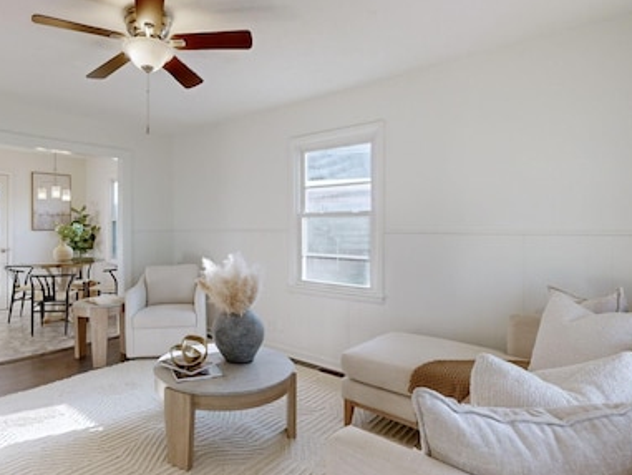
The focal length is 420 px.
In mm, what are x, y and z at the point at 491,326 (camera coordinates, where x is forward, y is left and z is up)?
(3098, -1112, -583)

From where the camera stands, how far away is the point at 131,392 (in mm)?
2934

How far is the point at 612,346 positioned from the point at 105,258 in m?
6.52

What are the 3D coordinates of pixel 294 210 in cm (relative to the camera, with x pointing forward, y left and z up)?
(399, 24, 26)

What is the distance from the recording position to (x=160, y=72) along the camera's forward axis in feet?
9.61

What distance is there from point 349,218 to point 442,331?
1134 mm

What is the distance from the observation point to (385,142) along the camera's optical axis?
3472mm

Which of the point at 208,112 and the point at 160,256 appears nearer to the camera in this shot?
the point at 208,112

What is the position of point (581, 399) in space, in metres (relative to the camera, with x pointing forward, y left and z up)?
(1.16, -0.61, -0.38)

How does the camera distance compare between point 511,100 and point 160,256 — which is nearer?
point 511,100

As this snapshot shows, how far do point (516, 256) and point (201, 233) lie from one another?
3097mm

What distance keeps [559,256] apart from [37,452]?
325cm

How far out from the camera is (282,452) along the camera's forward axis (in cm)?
236

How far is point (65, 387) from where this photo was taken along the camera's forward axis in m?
2.91

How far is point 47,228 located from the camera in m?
6.04

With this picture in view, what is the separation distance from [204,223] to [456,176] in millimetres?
2702

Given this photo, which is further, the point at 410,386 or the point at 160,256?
the point at 160,256

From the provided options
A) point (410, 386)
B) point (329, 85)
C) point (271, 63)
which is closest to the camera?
point (410, 386)

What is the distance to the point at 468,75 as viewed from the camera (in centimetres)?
313

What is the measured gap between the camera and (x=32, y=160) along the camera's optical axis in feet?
19.0

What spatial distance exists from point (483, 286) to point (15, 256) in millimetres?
6219

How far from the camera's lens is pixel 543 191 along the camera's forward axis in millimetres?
2944

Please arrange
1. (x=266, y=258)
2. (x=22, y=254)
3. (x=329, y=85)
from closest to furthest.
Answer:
(x=329, y=85), (x=266, y=258), (x=22, y=254)
